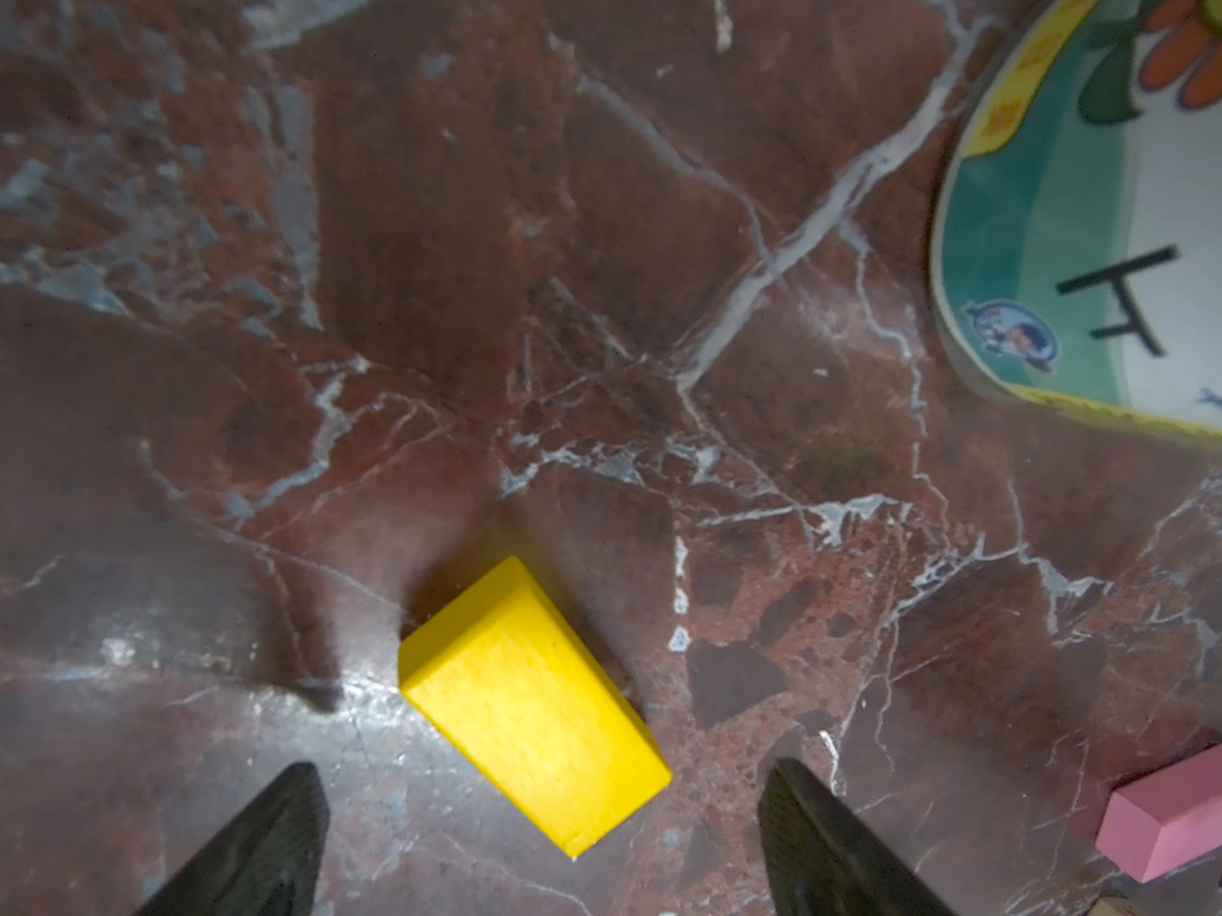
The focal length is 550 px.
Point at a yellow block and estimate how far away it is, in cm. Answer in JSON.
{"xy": [501, 677], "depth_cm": 10.0}
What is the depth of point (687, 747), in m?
0.14
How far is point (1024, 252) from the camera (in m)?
0.09
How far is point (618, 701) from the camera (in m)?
0.11
